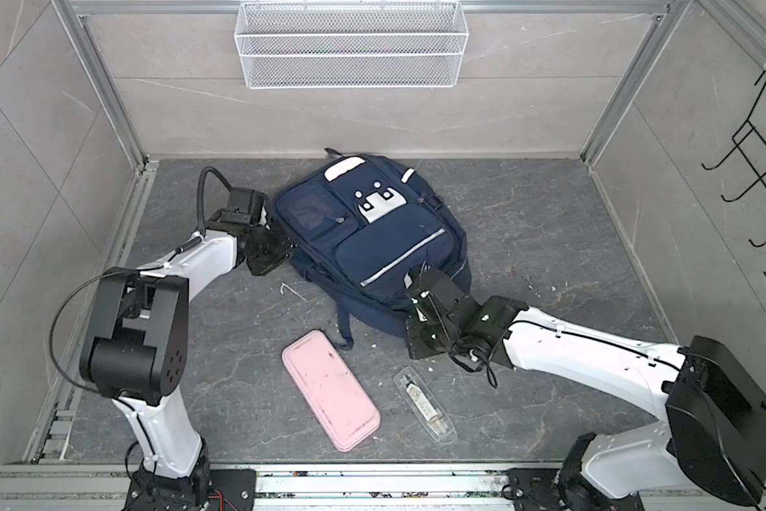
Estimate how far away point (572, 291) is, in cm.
99.0
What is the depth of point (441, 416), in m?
0.821
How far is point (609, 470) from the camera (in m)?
0.598
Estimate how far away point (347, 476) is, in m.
0.780
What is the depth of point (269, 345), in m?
0.914
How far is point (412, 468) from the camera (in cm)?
78.1
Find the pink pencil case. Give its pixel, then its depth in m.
(345, 410), 0.810 m
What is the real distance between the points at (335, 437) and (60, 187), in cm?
70.8
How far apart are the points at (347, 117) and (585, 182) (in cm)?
62.3
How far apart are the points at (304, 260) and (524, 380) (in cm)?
47.2
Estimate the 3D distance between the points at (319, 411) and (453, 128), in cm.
74.4
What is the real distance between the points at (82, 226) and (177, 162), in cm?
29.0
